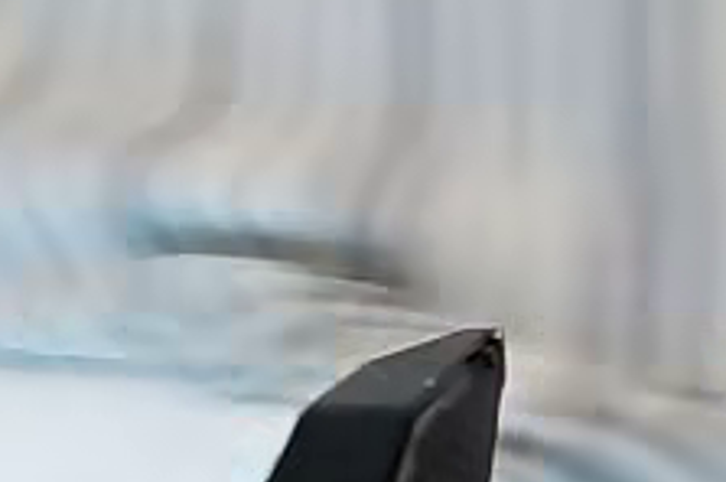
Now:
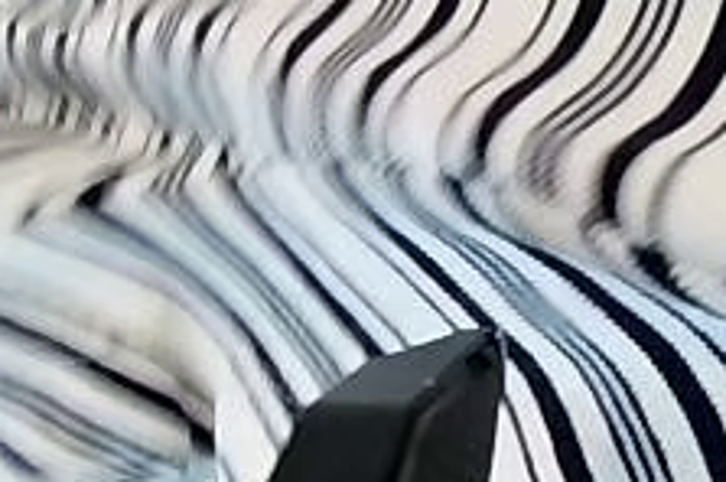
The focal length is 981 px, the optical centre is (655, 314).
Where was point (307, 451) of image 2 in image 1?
on the gripper
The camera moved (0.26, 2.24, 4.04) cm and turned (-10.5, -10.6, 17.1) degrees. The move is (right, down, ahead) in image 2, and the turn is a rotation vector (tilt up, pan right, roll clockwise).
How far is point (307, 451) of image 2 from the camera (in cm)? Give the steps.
Match in image 1: it moves with the camera, so can't triangulate
Estimated depth ≈ 7.2 cm
